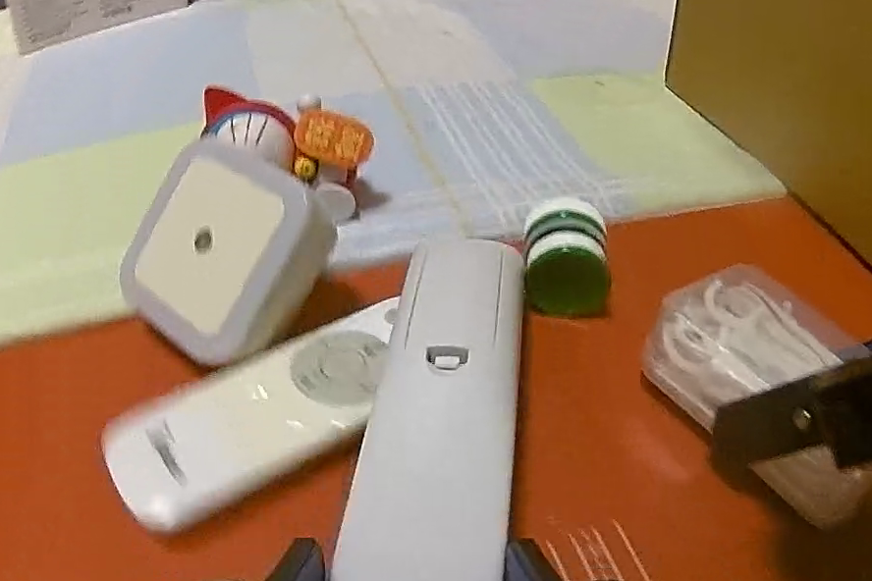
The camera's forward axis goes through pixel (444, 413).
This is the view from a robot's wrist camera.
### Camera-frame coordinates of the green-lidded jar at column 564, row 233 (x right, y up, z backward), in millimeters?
[50, 50, -247]

